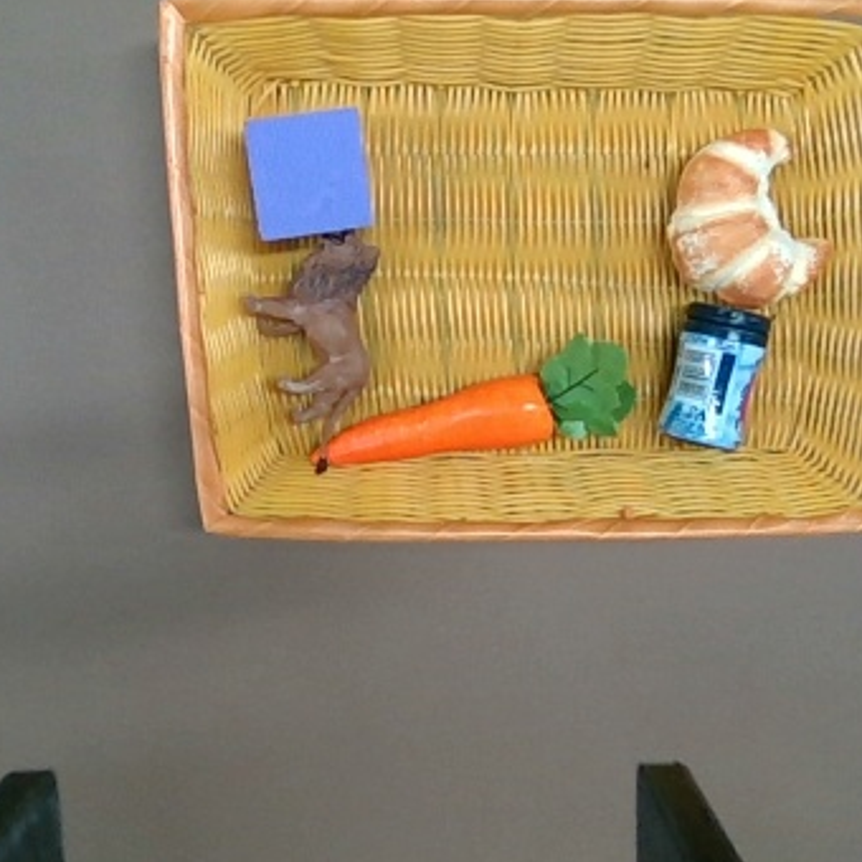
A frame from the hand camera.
<question>Give the lateral move that would center the gripper on the croissant.
A: 18.6 centimetres to the left B: 18.6 centimetres to the right</question>
<answer>B</answer>
<question>Give the lateral move that would center the gripper on the purple cube.
A: 4.3 centimetres to the right B: 4.3 centimetres to the left</question>
<answer>B</answer>
<question>How far forward, along the gripper's axis, is the purple cube from the tips of the jaws?
A: 55.6 centimetres B: 35.8 centimetres C: 14.9 centimetres D: 23.1 centimetres</question>
<answer>B</answer>
<question>how far till the fingertips are even with the croissant
A: 38.1 centimetres B: 69.9 centimetres C: 128.4 centimetres D: 20.7 centimetres</question>
<answer>A</answer>
<question>Along the hand's up/down axis, how far is the purple cube from the gripper's pointing line?
A: 15.7 centimetres down B: 15.7 centimetres up</question>
<answer>B</answer>
